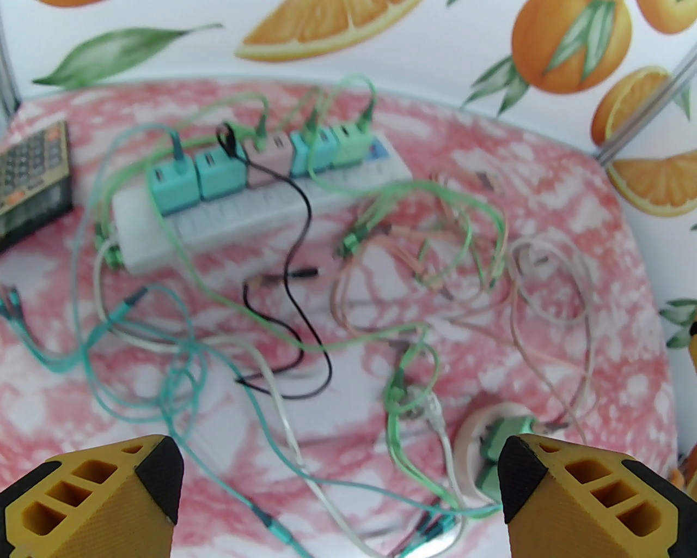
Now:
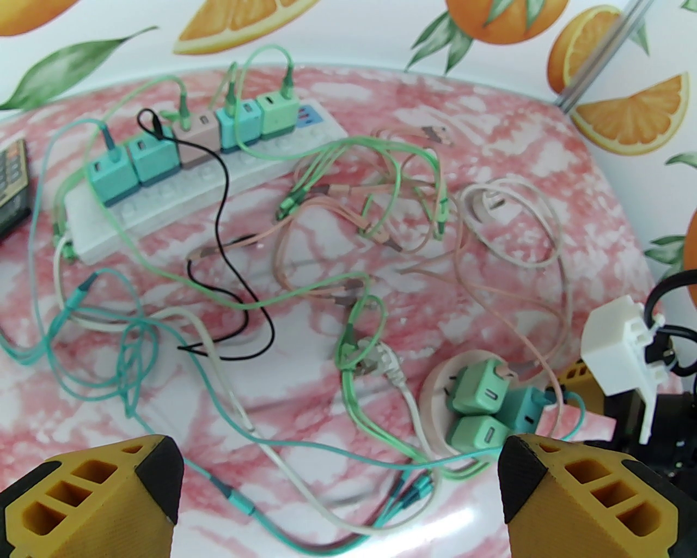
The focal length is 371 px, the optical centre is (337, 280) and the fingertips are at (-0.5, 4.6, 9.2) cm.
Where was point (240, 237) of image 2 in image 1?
[300, 268]
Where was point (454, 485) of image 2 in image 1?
[474, 524]
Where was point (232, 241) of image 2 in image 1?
[292, 272]
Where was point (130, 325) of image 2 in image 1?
[179, 347]
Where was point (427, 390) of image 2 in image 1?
[463, 437]
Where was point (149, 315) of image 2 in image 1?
[200, 339]
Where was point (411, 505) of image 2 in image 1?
[434, 540]
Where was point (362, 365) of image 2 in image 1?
[412, 411]
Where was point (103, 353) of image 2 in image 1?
[145, 371]
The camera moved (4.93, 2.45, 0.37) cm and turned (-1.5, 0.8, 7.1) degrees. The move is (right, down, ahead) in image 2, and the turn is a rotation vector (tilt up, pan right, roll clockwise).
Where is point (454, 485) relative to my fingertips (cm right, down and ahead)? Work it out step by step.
Match in image 1: (474, 524)
Lens distortion: too large to triangulate
Depth ≈ 28.0 cm
Right of the camera ≈ 10.5 cm
Down from the camera ≈ 18.4 cm
Offset = (right, down, depth) - fingertips = (10.5, 18.4, 28.0) - (-0.5, 4.6, 9.2) = (11.0, 13.8, 18.8) cm
If I closed now, would that point be between the fingertips? no
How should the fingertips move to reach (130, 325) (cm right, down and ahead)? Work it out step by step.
Match in image 1: (179, 347)
Lens distortion: too large to triangulate
Depth ≈ 27.0 cm
Right of the camera ≈ -17.3 cm
Down from the camera ≈ 3.7 cm
Offset = (right, down, depth) - fingertips = (-17.3, 3.7, 27.0) - (-0.5, 4.6, 9.2) = (-16.8, -0.9, 17.8) cm
If I closed now, would that point be between the fingertips? no
